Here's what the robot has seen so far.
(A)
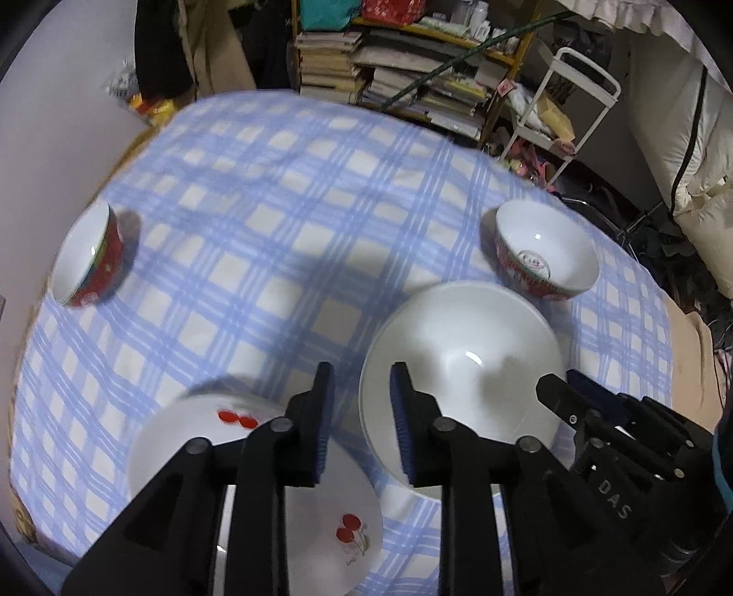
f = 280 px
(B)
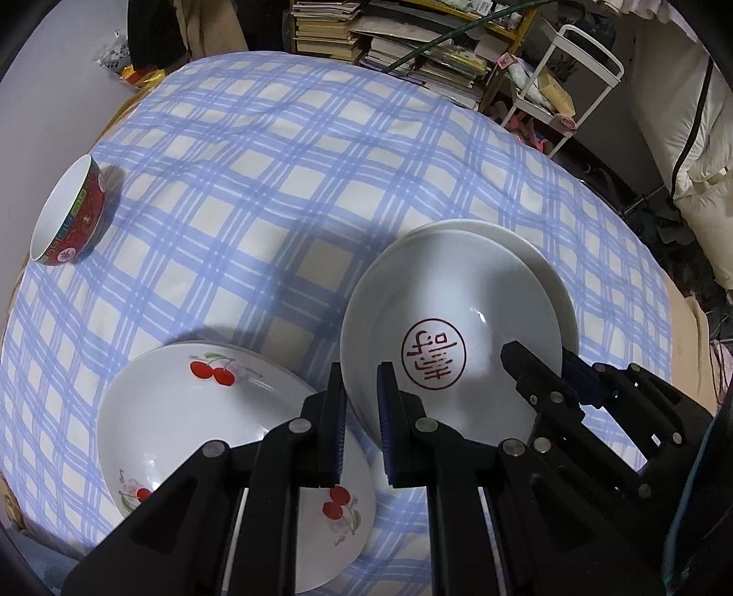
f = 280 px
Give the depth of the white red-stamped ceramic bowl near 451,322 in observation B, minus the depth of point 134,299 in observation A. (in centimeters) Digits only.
-4.1
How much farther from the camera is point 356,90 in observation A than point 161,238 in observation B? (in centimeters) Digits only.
57.6
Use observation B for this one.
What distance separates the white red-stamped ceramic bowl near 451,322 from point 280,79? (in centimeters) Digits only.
31.8
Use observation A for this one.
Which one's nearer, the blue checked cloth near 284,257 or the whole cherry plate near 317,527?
whole cherry plate
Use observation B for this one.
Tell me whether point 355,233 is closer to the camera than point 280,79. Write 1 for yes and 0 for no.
1
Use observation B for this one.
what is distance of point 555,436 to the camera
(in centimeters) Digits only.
8.6
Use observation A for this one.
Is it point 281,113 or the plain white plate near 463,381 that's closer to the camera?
plain white plate near 463,381
